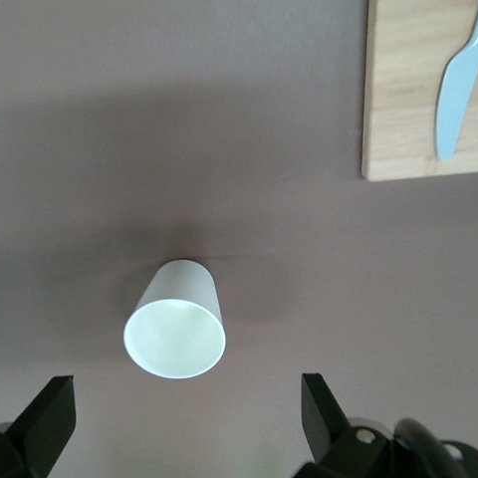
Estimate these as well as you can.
What forward advance puts the fingertips level with the cup?
about 0.165 meters
Must the jaws be moved left so they line up with the cup?
yes
